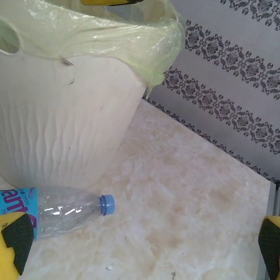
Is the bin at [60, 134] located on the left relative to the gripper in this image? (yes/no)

Yes

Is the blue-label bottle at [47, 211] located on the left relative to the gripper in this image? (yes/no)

Yes

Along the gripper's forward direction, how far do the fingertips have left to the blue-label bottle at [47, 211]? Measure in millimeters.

166 millimeters

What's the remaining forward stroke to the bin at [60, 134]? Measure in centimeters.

18.5 centimeters

